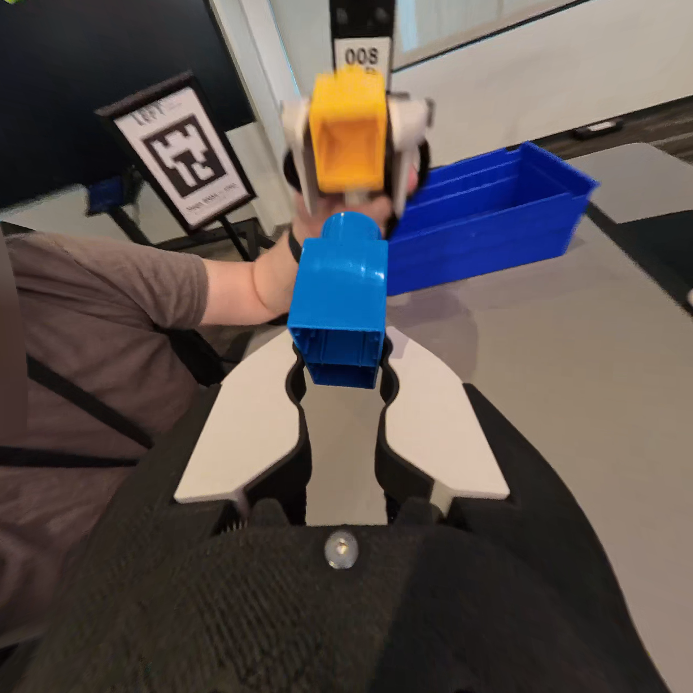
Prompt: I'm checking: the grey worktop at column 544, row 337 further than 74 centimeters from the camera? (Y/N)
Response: N

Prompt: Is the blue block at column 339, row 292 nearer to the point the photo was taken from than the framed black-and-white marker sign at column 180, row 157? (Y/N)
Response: Y

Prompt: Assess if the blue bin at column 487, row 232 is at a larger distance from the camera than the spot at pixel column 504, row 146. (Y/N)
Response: N

